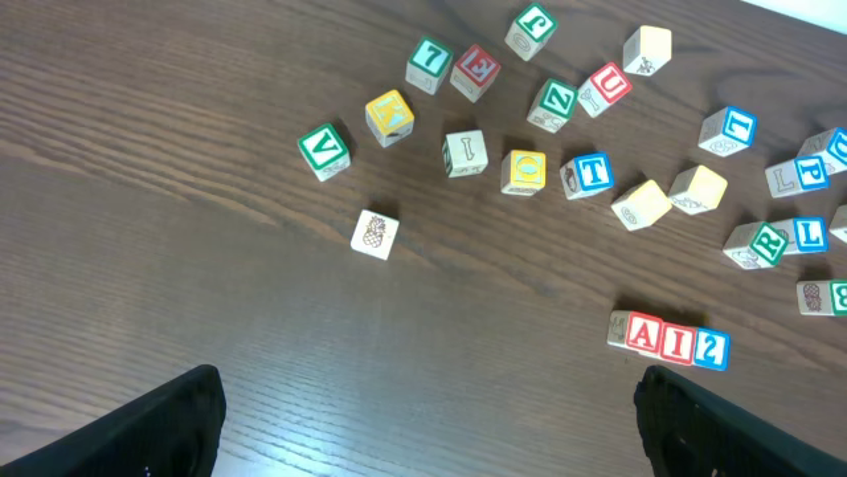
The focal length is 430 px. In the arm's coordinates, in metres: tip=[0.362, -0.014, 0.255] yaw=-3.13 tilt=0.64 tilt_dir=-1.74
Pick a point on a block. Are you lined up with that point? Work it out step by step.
Block: pixel (728, 131)
Where the gripper would land if lowered vertically: (381, 334)
Offset right in the image ≈ 0.301 m
Offset up in the image ≈ 0.181 m
Image right, in the arm's axes = (cos(yaw), sin(yaw)) = (cos(-3.13), sin(-3.13)) = (-1.000, -0.012)
Image up, in the arm's axes = (-sin(yaw), cos(yaw)) = (0.012, -1.000)
Move = offset right × image right + offset up × image up = 0.301 × (-1.000, -0.012) + 0.181 × (0.012, -1.000) = (-0.299, -0.185) m
New position = tip + move = (0.362, -0.014) + (-0.299, -0.185) = (0.063, -0.199) m
Distance to move = √((-0.299)² + (-0.185)²) = 0.352 m
Lined up (within 0.02 m)? 0.352 ≥ 0.02, so no
